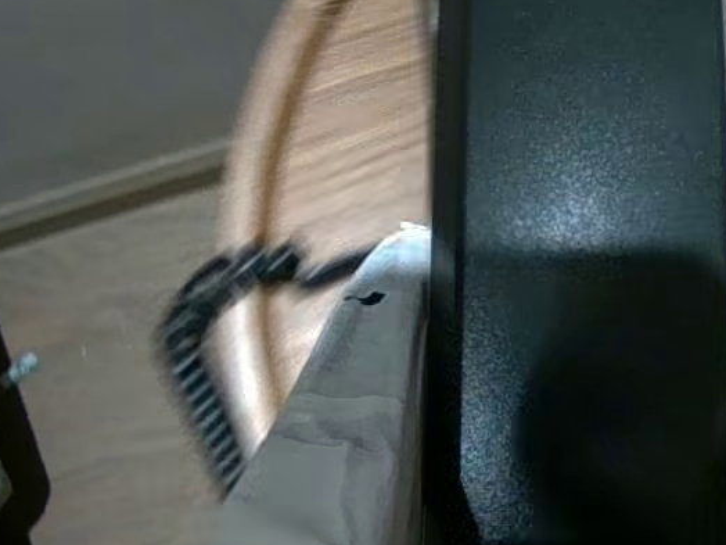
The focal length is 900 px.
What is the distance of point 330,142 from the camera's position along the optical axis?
334mm

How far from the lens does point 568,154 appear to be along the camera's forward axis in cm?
10.1

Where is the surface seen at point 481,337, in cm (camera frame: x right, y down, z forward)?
(1.3, 0.7, 9.6)

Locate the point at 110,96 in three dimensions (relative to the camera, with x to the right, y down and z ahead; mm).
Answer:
(-176, -125, 674)

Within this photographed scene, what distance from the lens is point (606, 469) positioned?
0.298 ft

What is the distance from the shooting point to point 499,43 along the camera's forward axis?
0.342ft

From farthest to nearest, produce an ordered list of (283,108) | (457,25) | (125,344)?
(125,344) > (283,108) > (457,25)

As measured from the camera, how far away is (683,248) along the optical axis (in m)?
0.096

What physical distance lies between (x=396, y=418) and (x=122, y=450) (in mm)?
875

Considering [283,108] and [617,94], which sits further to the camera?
[283,108]

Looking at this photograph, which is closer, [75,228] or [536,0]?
[536,0]

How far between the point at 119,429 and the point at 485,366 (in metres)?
0.871

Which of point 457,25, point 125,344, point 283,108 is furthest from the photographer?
point 125,344

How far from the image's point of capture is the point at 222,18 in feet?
1.949

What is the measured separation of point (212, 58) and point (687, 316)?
0.596 metres

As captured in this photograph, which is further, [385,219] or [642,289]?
[385,219]

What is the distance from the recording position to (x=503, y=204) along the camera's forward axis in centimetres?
10.0

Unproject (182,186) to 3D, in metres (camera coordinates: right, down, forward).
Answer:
(-0.175, -0.085, 0.928)

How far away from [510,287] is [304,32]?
251mm

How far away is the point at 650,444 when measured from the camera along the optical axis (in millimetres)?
91

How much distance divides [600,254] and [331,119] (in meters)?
0.246

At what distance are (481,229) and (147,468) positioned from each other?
86.3cm

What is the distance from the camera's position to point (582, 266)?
97 millimetres
